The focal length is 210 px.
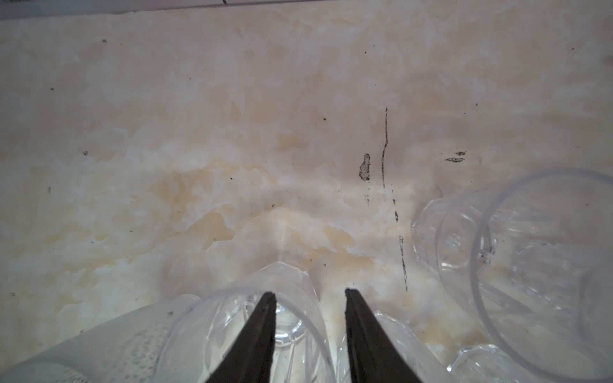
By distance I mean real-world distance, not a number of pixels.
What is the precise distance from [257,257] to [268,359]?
0.355ft

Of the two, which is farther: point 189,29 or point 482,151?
point 189,29

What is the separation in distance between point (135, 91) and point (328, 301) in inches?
10.09

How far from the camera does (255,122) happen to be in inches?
7.77

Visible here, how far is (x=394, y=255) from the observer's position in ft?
0.596

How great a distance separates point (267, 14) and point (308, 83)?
2.99 inches

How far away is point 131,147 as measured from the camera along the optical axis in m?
0.203

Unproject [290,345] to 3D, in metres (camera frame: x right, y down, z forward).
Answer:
(-0.014, 0.121, 0.177)

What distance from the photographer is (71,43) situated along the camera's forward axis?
21.5cm

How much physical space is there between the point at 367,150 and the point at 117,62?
25.5 cm

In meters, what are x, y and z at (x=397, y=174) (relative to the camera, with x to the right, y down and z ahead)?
(0.077, -0.012, 0.186)

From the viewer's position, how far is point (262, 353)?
7.3 centimetres

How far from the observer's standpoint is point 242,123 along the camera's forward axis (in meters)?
0.198

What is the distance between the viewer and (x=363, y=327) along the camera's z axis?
0.236 ft

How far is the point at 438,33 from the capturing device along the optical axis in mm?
192

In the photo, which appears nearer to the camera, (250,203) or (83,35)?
(250,203)
